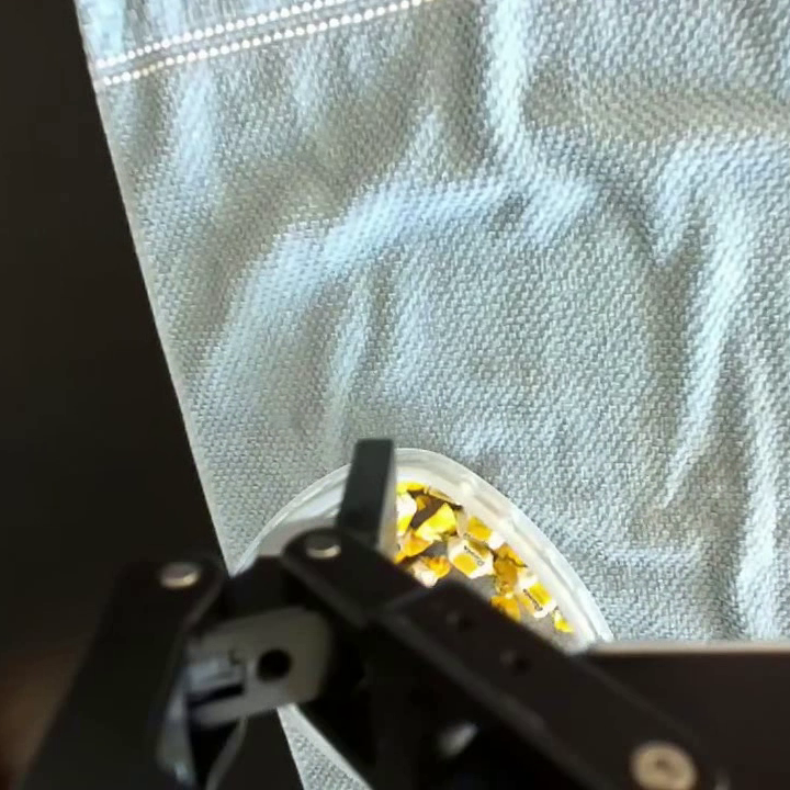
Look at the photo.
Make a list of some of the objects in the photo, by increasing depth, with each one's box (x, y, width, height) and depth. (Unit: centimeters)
- yellow wrapped candy: [516, 584, 40, 35]; 40.5 cm
- yellow wrapped candy: [414, 505, 44, 37]; 40.6 cm
- yellow wrapped candy: [494, 553, 44, 42]; 40.9 cm
- yellow wrapped candy: [447, 537, 47, 42]; 41.0 cm
- clear plastic bowl: [236, 449, 377, 331]; 41.5 cm

